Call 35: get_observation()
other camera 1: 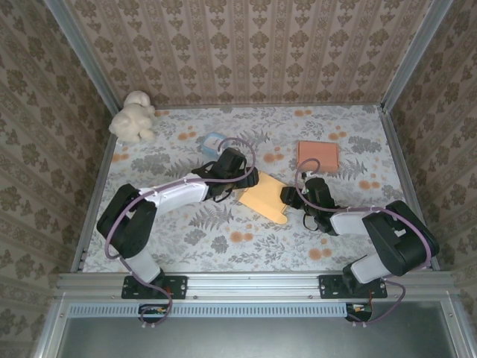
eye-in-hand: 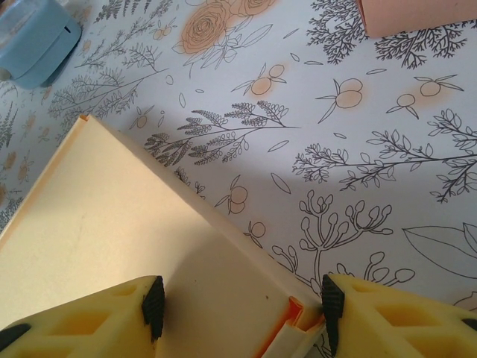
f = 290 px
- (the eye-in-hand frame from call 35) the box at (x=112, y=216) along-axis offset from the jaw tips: 35 mm.
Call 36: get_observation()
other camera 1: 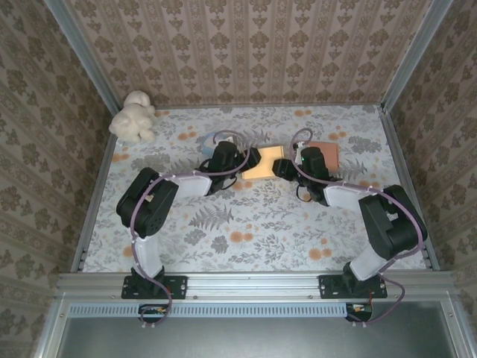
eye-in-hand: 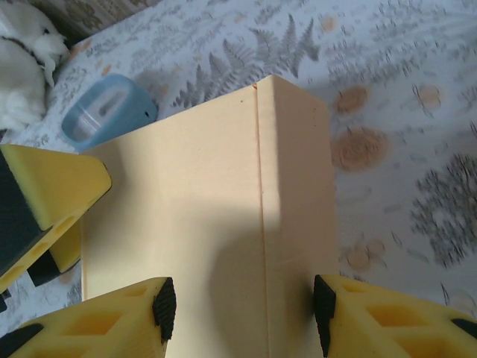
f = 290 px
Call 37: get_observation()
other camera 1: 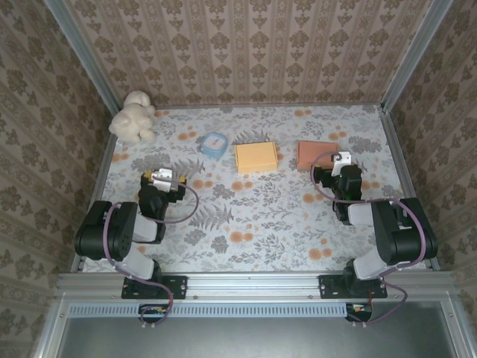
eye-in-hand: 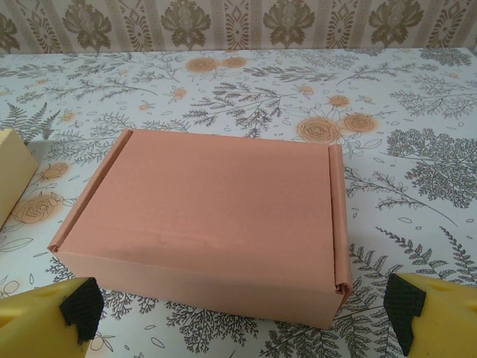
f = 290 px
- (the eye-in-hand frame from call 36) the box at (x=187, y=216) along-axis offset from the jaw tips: 27 mm.
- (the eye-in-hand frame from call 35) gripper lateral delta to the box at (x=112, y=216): Left by 55 mm.
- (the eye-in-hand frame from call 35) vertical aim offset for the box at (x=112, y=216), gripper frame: Up by 5 mm.
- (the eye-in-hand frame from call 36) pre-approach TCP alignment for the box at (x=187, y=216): Left by 22 mm / up by 11 mm.
